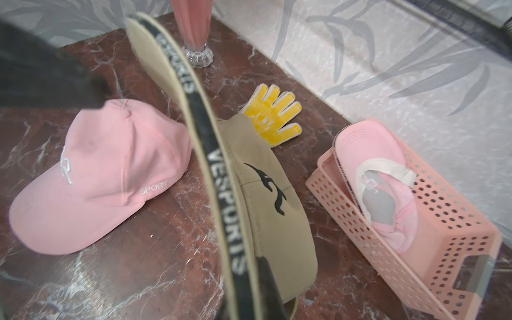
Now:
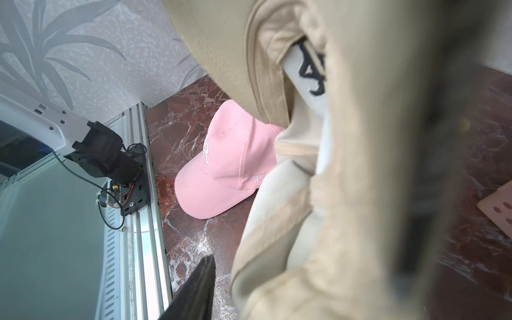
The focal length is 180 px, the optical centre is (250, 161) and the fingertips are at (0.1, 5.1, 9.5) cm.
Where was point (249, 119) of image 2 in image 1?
[128, 128]
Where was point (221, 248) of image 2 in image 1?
[107, 278]
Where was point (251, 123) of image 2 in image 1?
[131, 132]
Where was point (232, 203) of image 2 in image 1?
[116, 222]
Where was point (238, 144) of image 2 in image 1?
[115, 158]
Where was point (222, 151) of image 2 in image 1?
[92, 167]
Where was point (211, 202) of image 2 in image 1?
[85, 229]
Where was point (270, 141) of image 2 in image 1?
[156, 151]
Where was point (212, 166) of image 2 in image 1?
[80, 185]
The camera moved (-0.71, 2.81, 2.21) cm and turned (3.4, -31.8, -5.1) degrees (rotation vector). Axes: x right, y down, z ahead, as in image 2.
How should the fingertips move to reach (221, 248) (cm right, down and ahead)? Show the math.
Same point in image 1: (107, 278)
Lens distortion: small, but non-square pixels can throw off triangulation
Depth ≈ 32.0 cm
Right of the camera ≈ -5.0 cm
Down from the camera ≈ 14.5 cm
From the fingertips = (right, down, depth) − fingertips = (-5.0, 14.5, 32.0) − (0.1, 5.1, 9.5) = (-5.1, 9.4, 22.5) cm
Between the fingers? no
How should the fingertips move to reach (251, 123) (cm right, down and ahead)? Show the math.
Same point in image 1: (131, 132)
Lens distortion: small
With the camera's turn undone = (131, 132) rotated by (-3.4, 31.8, 5.1) degrees = (247, 142)
Parallax in y = 142 − 123 = 19 px
Pixels from centre = 142 − 161 = -19 px
Depth = (focal length × move down − pixels from centre × move ahead) ÷ parallax = (180 × 2.81 − (-19) × 2.21) ÷ 19 = (505.8 − (-41.99)) ÷ 19 = 547.79 ÷ 19 = 28.8 cm
Right of the camera ≈ 0.2 cm
Down from the camera ≈ -5.7 cm
From the fingertips = (right, down, depth) − fingertips = (0.2, -5.7, 28.8) − (0.1, 5.1, 9.5) = (0.1, -10.8, 19.3) cm
Between the fingers? no
